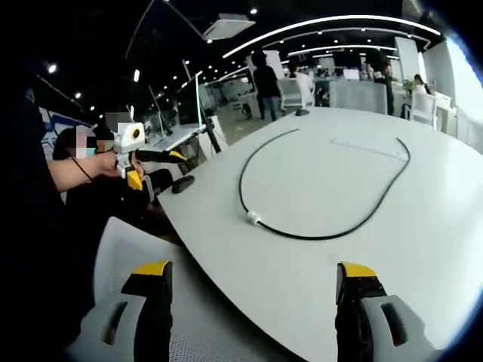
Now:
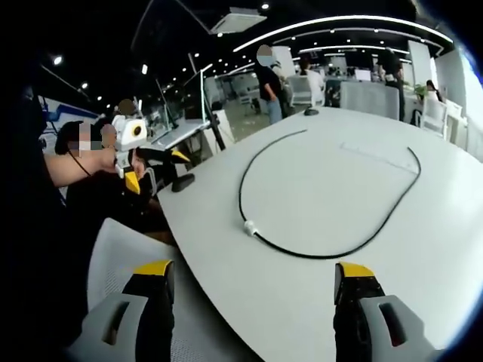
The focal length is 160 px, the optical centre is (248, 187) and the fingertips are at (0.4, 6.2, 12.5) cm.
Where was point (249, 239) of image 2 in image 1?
[252, 228]
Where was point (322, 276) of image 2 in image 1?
[322, 256]
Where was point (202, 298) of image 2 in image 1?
[211, 290]
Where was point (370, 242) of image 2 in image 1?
[364, 224]
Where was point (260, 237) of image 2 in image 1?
[263, 225]
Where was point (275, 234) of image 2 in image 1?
[277, 221]
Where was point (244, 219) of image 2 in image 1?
[247, 211]
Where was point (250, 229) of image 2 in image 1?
[254, 219]
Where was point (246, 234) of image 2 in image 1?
[249, 224]
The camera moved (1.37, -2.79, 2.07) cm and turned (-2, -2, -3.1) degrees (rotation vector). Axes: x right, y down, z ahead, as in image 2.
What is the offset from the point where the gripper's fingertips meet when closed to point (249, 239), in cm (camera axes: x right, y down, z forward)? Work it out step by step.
In image 1: (252, 228)
Lens distortion: small
With the camera's turn undone = (252, 228) rotated by (2, 2, 3.1) degrees = (255, 222)
Disparity in y = 222 - 239 = -17 px
Pixels from centre = 222 - 187 = 35 px
Depth = (focal length * move down - pixels from centre * move ahead) / disparity = (160 * (-2.79) - 35 * 2.07) / (-17) = (-446.4 - 72.45) / (-17) = -518.85 / (-17) = 30.5 cm
Right of the camera ≈ 0.1 cm
Down from the camera ≈ 10.3 cm
From the fingertips = (right, down, depth) - fingertips = (0.1, 10.3, 30.5) - (0.4, 6.2, 12.5) = (-0.3, 4.1, 18.0) cm
Would closing now pinch that exact spot? no
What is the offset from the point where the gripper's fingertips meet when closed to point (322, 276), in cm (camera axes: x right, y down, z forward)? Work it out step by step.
In image 1: (322, 256)
Lens distortion: too large to triangulate
Estimated depth ≈ 20.6 cm
Right of the camera ≈ 11.7 cm
Down from the camera ≈ 14.1 cm
From the fingertips = (right, down, depth) - fingertips = (11.7, 14.1, 20.6) - (0.4, 6.2, 12.5) = (11.3, 7.9, 8.1) cm
Would closing now pinch that exact spot? no
